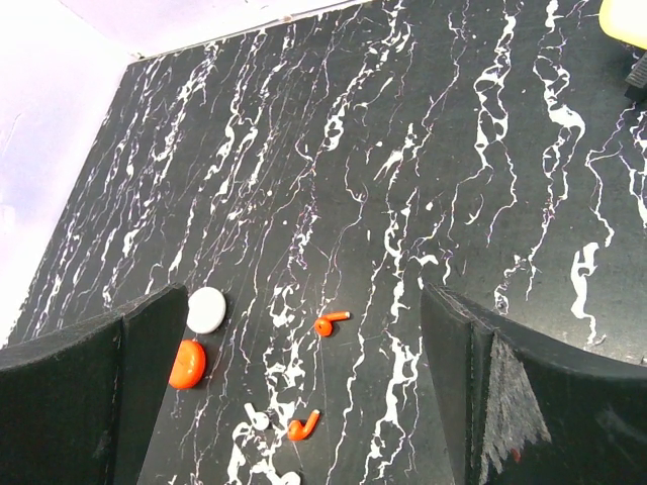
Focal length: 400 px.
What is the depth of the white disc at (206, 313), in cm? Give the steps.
Physical size: about 4.8 cm
Opposite edges: (204, 333), (209, 287)
Apparent size = sqrt((209 - 204)^2 + (333 - 287)^2) = 46 px
Depth = focal length * physical size / apparent size = 400 * 4.8 / 46 = 41.7 cm
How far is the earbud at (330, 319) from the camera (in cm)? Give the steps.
Physical size: about 2.6 cm
Opposite edges: (317, 332), (340, 312)
Apparent size = sqrt((340 - 317)^2 + (332 - 312)^2) = 30 px
Depth = focal length * physical size / apparent size = 400 * 2.6 / 30 = 34.7 cm
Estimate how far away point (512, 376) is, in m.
0.081
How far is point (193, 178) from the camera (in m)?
0.539
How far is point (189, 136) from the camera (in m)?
0.580
